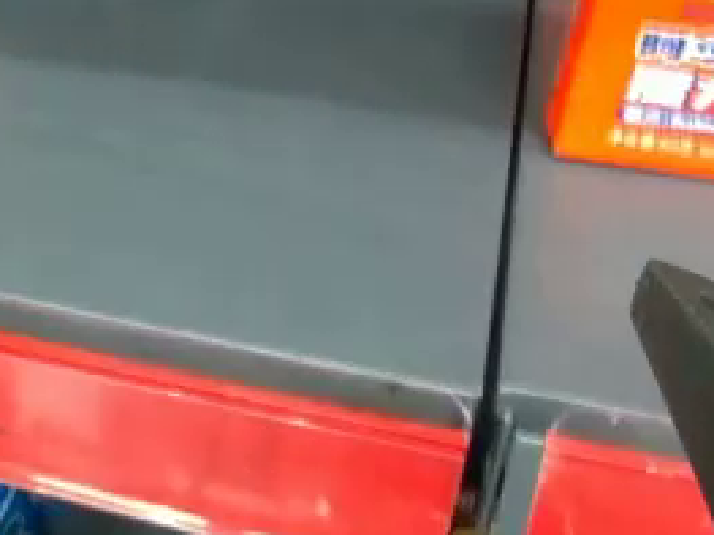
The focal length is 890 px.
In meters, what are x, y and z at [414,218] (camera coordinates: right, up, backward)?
(0.013, 0.012, -0.227)

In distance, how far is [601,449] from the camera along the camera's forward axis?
175 mm

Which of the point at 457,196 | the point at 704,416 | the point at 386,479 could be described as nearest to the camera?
the point at 704,416

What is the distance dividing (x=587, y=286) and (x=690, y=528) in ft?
0.192

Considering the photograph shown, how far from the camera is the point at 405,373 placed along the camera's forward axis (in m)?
0.182

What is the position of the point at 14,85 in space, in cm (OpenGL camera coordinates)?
(-10.8, 5.7, -26.9)

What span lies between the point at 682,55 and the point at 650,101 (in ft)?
0.044

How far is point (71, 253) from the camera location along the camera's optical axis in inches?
8.05

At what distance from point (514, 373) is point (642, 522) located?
37mm

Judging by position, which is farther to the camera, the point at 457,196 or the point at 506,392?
the point at 457,196

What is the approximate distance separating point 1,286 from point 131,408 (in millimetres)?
42

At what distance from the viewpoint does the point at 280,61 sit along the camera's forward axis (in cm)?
28.9

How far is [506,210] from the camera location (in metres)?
0.237

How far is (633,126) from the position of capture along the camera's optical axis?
24.0 cm

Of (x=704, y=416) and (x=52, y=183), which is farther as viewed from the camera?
(x=52, y=183)

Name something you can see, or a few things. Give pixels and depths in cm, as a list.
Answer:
- divider (511, 175): 25.1 cm

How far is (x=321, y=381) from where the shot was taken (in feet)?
0.596

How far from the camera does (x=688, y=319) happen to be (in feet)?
0.375
